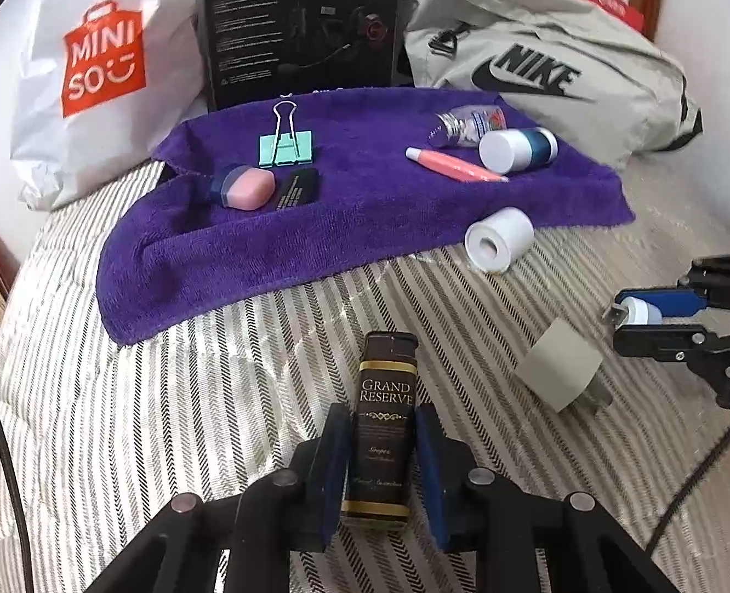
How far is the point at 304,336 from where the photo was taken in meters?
0.152

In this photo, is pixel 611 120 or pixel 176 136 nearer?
pixel 176 136

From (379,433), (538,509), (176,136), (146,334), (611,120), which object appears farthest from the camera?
(611,120)

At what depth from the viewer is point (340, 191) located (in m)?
0.217

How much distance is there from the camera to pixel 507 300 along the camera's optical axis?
0.548 ft

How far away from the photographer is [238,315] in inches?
6.25

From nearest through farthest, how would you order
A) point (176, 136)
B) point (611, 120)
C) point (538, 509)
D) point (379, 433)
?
point (538, 509)
point (379, 433)
point (176, 136)
point (611, 120)

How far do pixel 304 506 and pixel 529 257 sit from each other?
183mm

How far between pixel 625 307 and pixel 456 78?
0.327 m

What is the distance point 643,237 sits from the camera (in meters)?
0.221

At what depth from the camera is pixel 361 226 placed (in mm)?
162

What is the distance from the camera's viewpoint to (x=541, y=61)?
26.9 centimetres

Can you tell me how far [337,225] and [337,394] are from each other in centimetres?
7.8

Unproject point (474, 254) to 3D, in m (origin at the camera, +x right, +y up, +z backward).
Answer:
(0.060, 0.024, -0.179)

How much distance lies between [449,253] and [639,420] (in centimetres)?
14.1

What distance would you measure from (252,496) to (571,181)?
0.242 meters

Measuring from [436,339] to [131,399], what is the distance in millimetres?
149

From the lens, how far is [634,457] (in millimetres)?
105

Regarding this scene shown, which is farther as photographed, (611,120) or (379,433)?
(611,120)

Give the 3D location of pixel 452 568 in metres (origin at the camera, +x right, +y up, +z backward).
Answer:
(0.029, -0.093, -0.085)

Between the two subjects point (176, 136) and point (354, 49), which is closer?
point (176, 136)

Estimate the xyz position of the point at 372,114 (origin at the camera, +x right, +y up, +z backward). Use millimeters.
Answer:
(6, 185, -305)

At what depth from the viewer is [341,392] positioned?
13.4 centimetres
